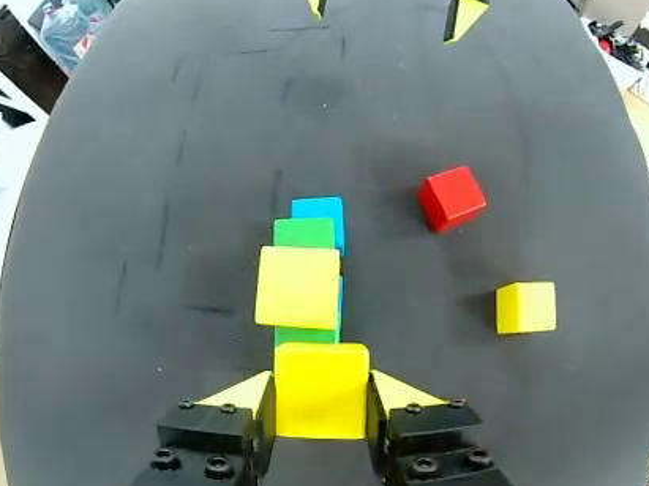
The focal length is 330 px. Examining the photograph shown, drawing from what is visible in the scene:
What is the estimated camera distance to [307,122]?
0.247 meters

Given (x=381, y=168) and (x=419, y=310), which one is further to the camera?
(x=381, y=168)

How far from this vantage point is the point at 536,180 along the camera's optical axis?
0.740 ft

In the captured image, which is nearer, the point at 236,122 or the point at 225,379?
the point at 225,379

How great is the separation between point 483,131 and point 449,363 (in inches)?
7.14

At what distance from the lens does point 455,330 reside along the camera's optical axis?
0.656 ft

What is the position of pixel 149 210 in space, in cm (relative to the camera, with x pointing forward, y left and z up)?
(23.4, 13.7, 2.6)

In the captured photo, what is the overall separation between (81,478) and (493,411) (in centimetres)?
33.8

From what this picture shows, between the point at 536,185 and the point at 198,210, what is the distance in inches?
10.34

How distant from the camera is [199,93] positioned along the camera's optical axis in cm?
26.3

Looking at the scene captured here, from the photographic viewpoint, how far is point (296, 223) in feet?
0.531

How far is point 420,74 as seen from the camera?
25.6cm

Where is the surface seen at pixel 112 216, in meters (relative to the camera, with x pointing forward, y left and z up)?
(0.235, 0.175, 0.023)

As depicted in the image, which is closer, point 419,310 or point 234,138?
point 419,310

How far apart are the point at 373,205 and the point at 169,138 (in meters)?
0.179

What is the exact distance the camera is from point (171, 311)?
212mm

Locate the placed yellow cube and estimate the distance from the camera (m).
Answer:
[297,289], 0.123 m

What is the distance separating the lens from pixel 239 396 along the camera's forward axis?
0.279 ft
